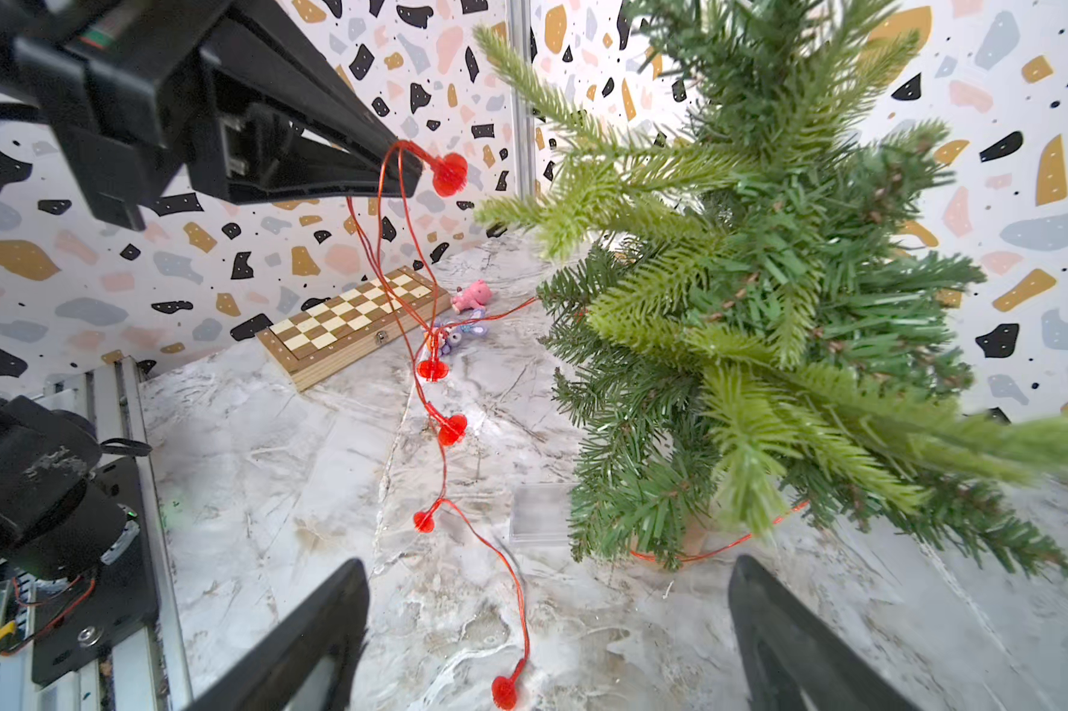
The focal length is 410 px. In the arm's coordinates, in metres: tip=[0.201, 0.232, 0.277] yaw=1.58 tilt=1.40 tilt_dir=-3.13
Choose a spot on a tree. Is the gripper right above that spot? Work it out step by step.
Tree: pixel (749, 330)
Going straight down, the gripper lands: below the image
Error right in the image ≈ 0.072 m
Error up in the image ≈ 0.076 m
Image right, in the arm's axes = (cos(yaw), sin(yaw)) = (cos(1.58), sin(1.58)) = (-0.009, 1.000)
Image up, in the arm's axes = (-sin(yaw), cos(yaw)) = (-1.000, -0.009)
Move = error right * image right + error up * image up = 0.072 * (-0.009, 1.000) + 0.076 * (-1.000, -0.009) = (-0.077, 0.071) m
Goal = tip + move = (0.201, 0.232) + (-0.077, 0.071) = (0.124, 0.303) m
Length of the move = sqrt((-0.077)^2 + 0.071^2) = 0.105 m
Lined up (within 0.02 m)? 0.105 >= 0.02, so no
